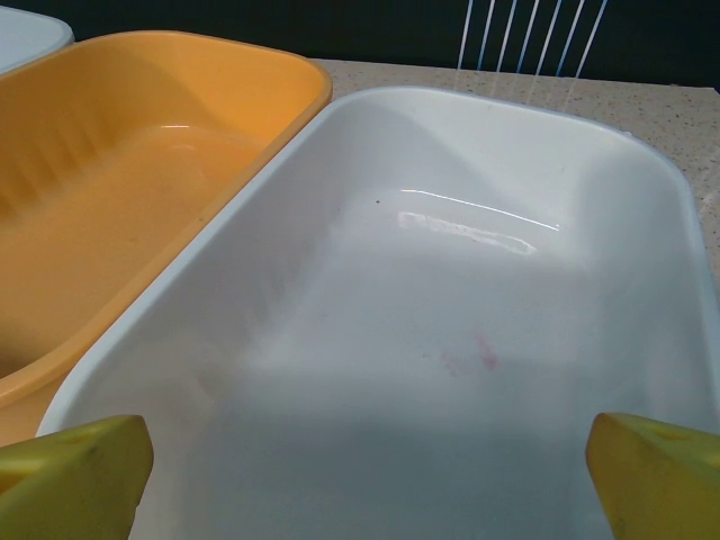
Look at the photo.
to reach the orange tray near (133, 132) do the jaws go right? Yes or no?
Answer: no
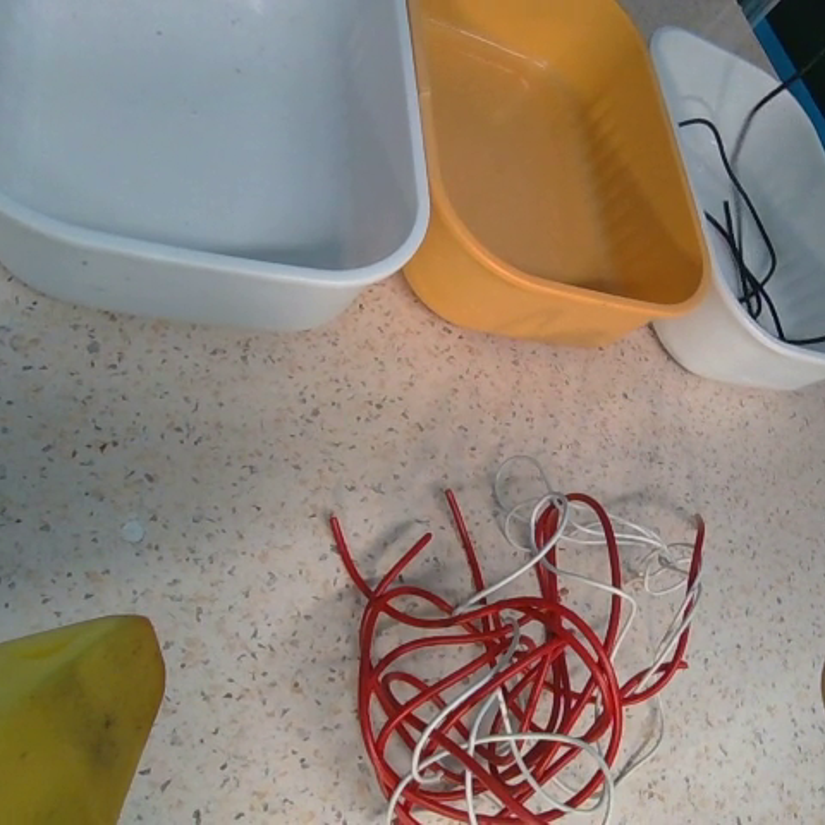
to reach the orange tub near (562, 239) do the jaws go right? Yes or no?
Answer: yes
